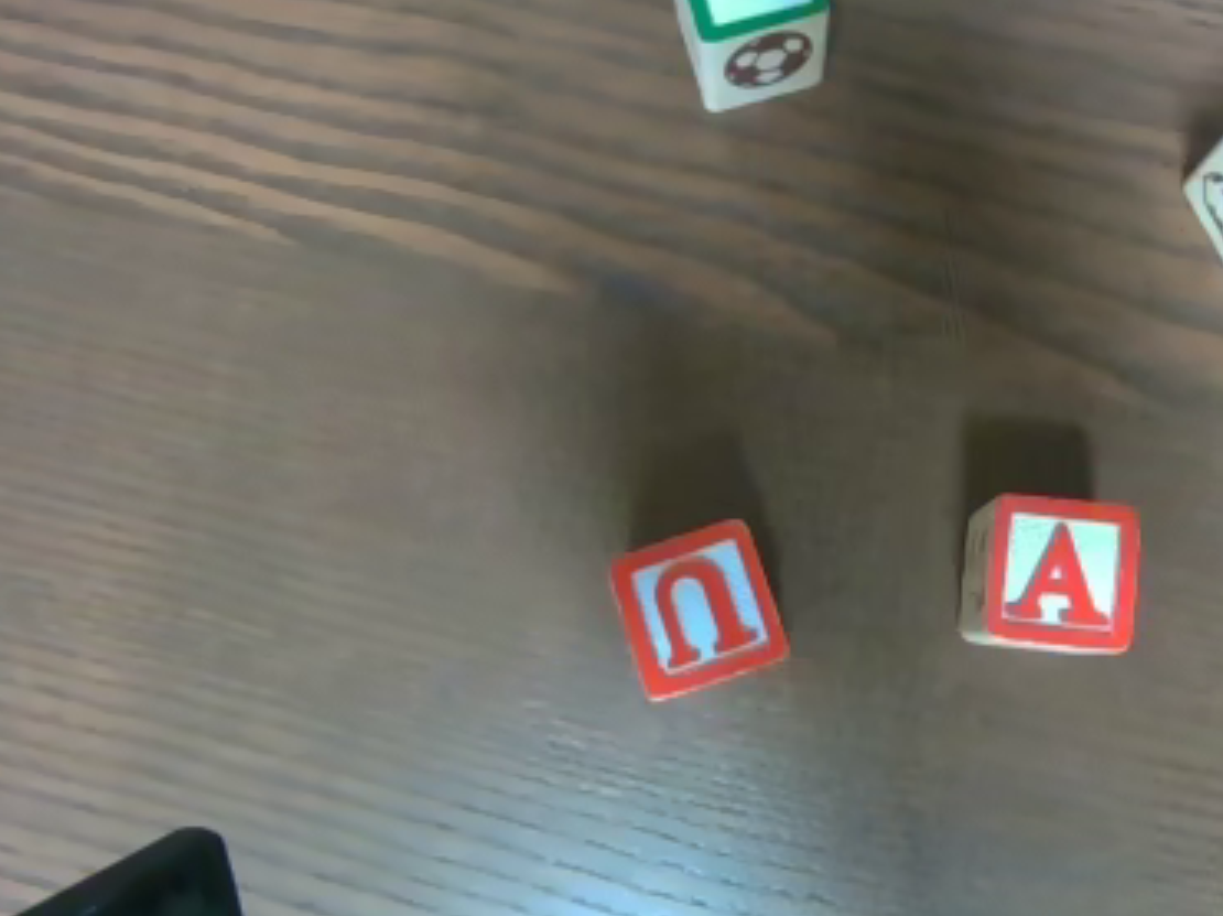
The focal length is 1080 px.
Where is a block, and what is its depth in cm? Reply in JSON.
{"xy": [689, 583], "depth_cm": 21.8}
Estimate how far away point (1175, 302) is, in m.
0.256
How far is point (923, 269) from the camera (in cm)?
25.8
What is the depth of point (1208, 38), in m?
0.265
